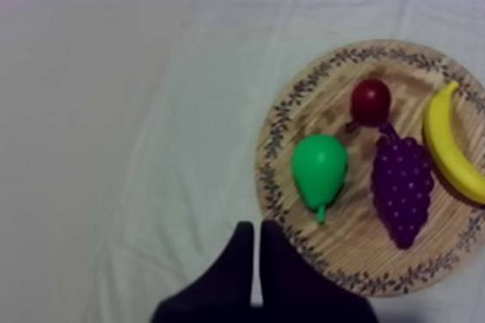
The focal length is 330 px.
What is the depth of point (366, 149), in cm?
39.6
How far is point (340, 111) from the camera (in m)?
0.423
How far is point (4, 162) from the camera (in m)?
0.375
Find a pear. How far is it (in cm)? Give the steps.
Pixel: (321, 154)
Edges: (303, 197), (332, 136)
Size in pixels = sqrt((332 - 303)^2 + (197 - 136)^2) = 68 px
True size: about 7.7 cm
Depth = focal length * true size / size in pixels = 330 * 7.7 / 68 = 37.4 cm
